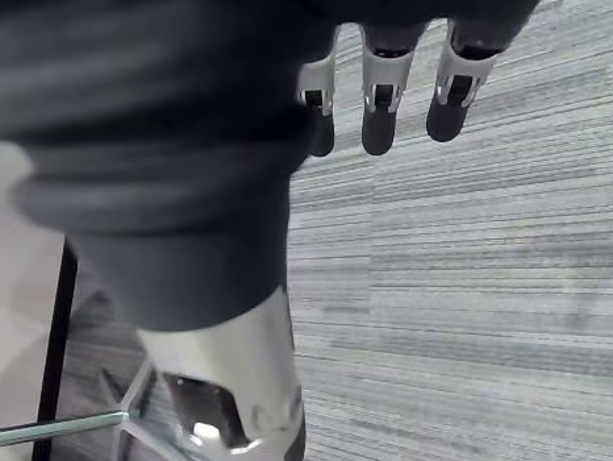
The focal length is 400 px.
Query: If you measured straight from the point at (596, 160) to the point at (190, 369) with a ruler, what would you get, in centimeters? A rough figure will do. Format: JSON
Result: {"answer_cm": 60}
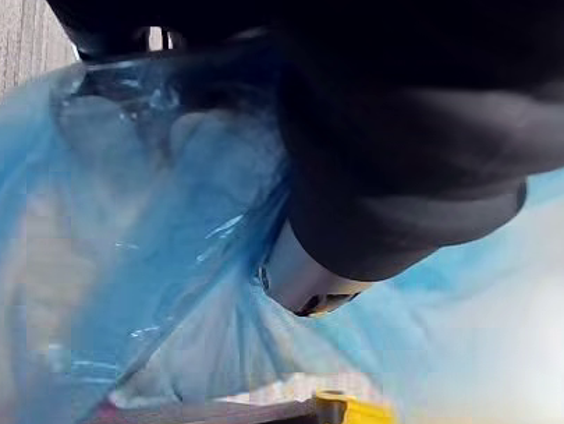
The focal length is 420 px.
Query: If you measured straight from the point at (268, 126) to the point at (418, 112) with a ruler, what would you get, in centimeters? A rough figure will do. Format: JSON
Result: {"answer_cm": 4}
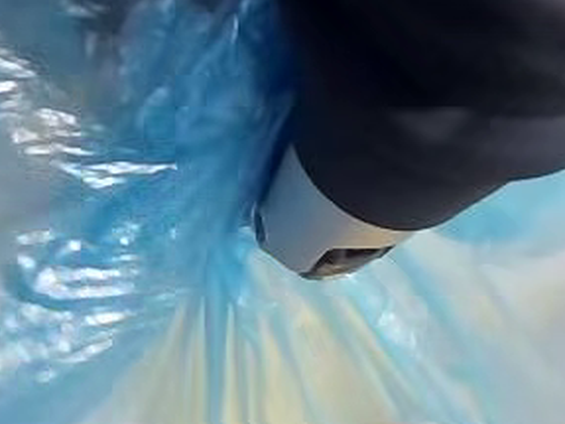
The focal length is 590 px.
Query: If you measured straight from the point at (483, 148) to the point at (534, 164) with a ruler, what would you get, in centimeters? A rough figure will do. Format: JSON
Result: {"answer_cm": 1}
